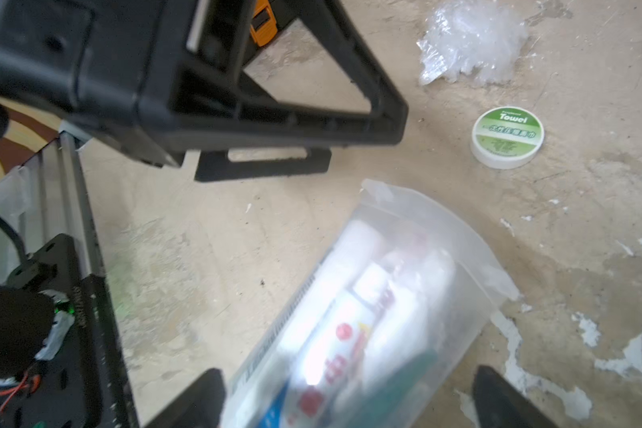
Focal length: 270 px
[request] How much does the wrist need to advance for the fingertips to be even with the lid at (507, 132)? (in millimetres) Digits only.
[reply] 138
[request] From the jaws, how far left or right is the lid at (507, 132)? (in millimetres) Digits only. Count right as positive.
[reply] 112
